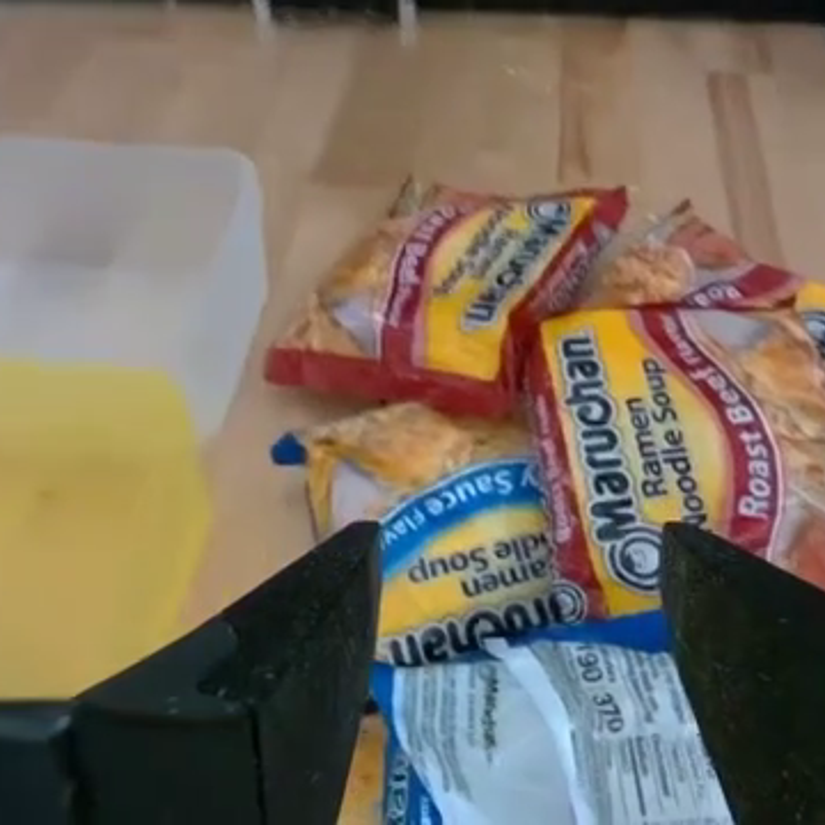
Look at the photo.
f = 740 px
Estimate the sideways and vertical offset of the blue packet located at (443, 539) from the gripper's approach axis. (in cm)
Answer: 1.3 cm to the left, 7.9 cm down
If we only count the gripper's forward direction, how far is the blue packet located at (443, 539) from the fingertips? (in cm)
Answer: 14.5 cm
